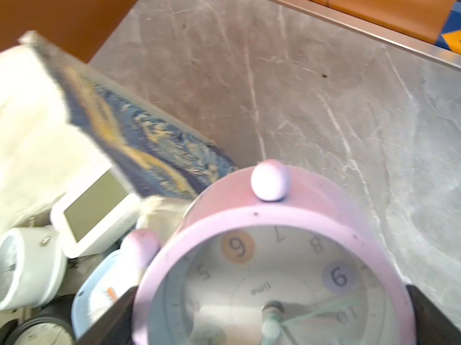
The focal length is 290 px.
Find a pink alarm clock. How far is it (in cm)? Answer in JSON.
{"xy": [273, 288], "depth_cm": 9.4}
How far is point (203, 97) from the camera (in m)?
0.52
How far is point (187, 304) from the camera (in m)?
0.09
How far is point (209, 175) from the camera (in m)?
0.31
